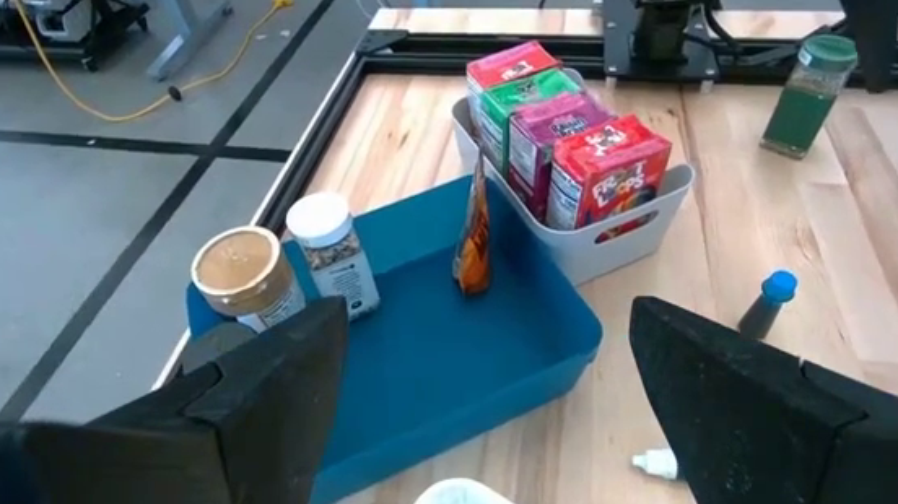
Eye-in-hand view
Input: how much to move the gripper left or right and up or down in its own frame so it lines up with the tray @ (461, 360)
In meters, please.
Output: Right by 0.001 m, down by 0.175 m.
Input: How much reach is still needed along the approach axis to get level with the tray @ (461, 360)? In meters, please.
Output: About 0.252 m.
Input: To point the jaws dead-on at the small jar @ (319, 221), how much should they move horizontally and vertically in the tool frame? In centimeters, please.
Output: Left by 9.8 cm, down by 6.2 cm.
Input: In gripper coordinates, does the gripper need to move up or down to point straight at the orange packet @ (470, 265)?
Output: Down.
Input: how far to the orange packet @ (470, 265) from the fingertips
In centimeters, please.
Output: About 30.9 cm.
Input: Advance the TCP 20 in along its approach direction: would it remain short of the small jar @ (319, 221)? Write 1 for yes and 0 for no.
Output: 0
